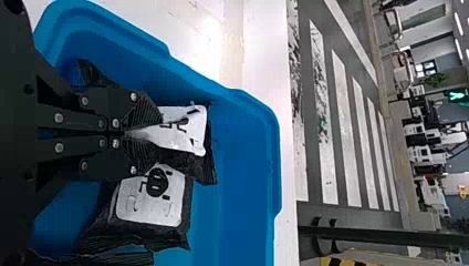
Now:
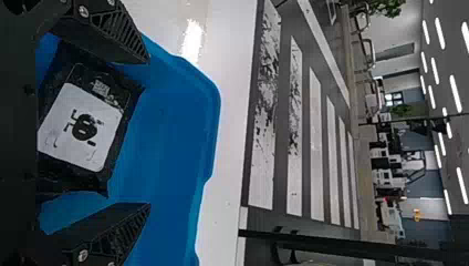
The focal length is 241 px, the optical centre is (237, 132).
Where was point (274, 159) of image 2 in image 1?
[306, 149]
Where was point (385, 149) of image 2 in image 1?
[420, 124]
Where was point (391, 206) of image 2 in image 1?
[432, 184]
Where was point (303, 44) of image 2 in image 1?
[323, 26]
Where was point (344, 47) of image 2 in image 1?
[366, 21]
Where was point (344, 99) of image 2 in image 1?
[371, 77]
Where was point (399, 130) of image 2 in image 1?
[435, 102]
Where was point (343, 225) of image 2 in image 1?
[382, 209]
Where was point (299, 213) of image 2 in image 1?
[335, 201]
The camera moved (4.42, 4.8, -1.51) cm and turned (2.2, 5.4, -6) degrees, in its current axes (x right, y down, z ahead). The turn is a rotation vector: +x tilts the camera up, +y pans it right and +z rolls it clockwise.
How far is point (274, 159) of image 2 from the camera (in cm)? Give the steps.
In image 1: (306, 149)
Lens distortion: small
Corrected for the turn = (306, 149) rotated by (-2.2, -5.4, 6) degrees = (280, 164)
Disparity in x = 280 − 274 = 6 px, too small to triangulate
Depth ≈ 232.4 cm
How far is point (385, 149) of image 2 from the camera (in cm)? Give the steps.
In image 1: (420, 124)
Lens distortion: small
Corrected for the turn = (420, 124) rotated by (-2.2, -5.4, 6) degrees = (386, 150)
Disparity in x = 386 − 385 = 1 px, too small to triangulate
Depth ≈ 685.9 cm
